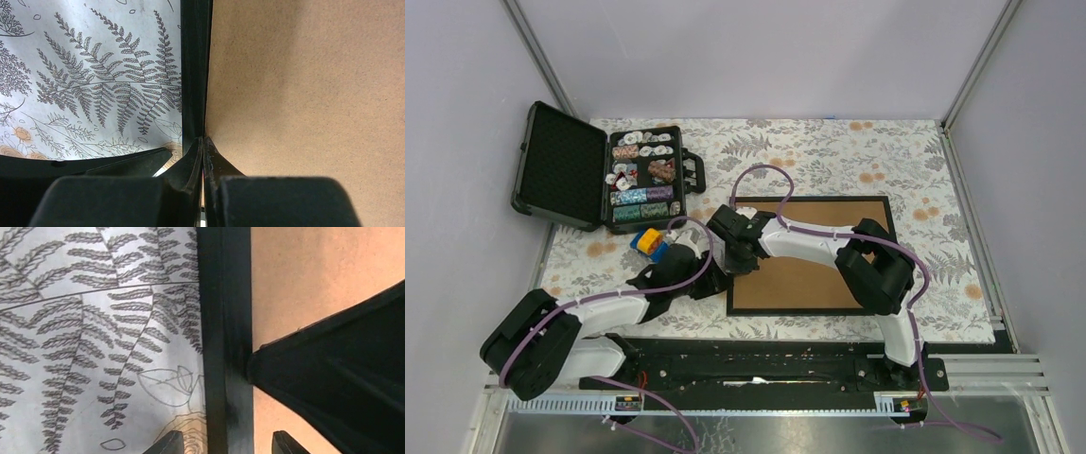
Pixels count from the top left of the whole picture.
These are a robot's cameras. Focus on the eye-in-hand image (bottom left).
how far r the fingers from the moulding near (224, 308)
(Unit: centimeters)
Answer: 5.0 cm
